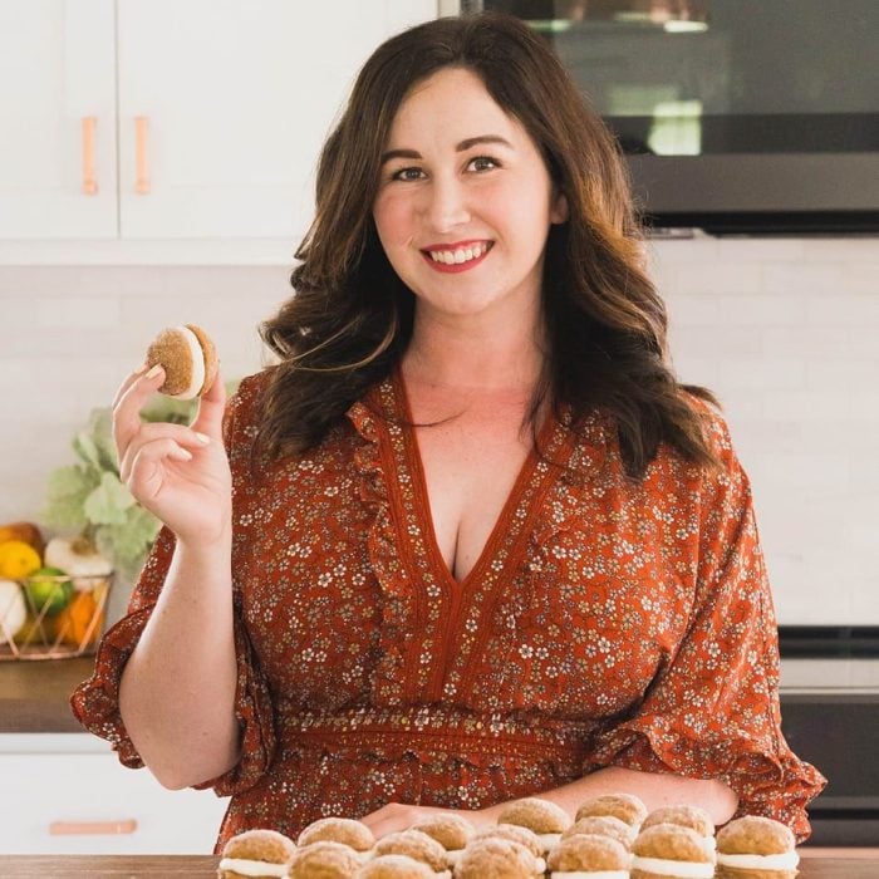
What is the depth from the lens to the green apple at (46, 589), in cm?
456.5
